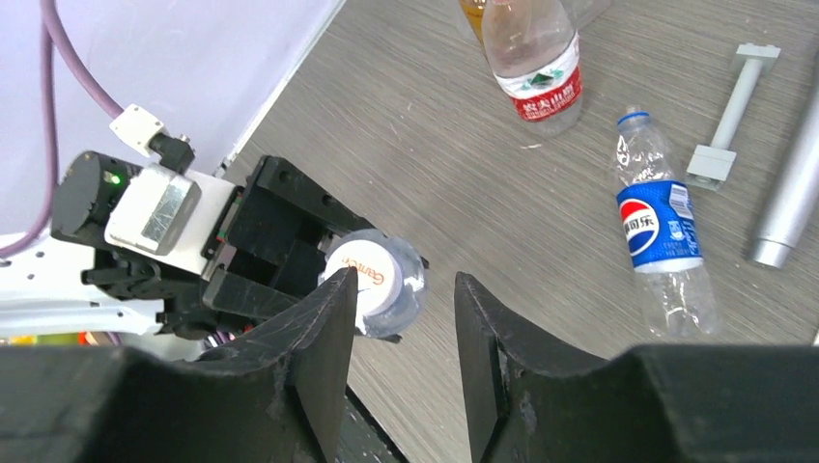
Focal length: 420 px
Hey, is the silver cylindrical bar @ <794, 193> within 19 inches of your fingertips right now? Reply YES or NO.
YES

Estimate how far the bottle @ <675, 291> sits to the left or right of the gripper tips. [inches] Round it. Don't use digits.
right by nine inches

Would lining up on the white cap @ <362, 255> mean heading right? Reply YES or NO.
NO

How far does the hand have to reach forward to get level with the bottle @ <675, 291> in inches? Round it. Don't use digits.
four inches

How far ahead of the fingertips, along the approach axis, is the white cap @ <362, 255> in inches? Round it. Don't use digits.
one inch

